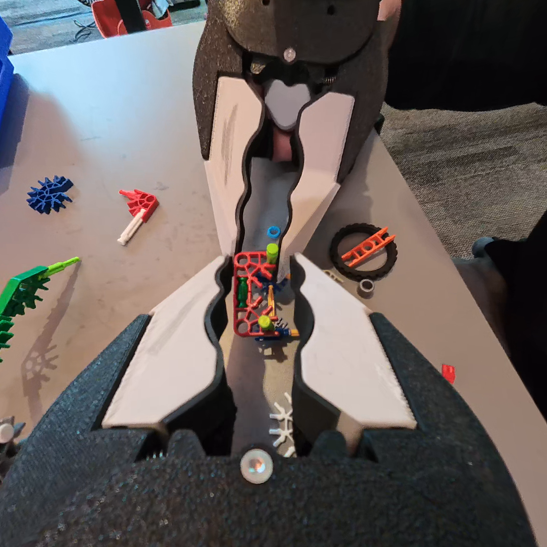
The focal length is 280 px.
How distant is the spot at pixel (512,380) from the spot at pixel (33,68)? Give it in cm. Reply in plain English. distance from the spot at pixel (33,68) to the spot at pixel (512,380) is roughly 54.8 centimeters
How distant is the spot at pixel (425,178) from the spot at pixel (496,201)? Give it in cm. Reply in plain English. distance from the spot at pixel (496,201) to the spot at pixel (425,178) is roughly 26.7 centimeters
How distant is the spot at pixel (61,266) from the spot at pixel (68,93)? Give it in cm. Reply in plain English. distance from the spot at pixel (68,93) to the spot at pixel (61,266) is roughly 23.9 centimeters
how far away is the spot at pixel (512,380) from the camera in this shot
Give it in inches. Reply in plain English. Seen from the camera, the spot at pixel (512,380) lies at a depth of 6.4 inches.
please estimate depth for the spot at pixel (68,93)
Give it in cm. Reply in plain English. In this image, the depth of the spot at pixel (68,93) is roughly 30.8 centimeters.
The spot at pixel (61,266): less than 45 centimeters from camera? yes
